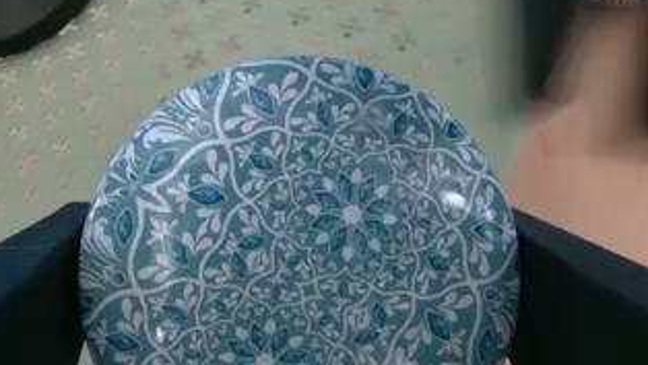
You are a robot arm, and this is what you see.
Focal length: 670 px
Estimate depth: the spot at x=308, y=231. 9.3 cm or so.
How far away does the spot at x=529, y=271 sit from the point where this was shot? That's 9.7 cm.
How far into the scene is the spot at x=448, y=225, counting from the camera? Roughly 9.6 cm.
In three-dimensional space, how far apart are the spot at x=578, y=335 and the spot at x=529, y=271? Roughly 1.2 cm in a straight line.
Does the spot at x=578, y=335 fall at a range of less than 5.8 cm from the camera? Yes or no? no
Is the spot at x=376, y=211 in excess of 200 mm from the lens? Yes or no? no
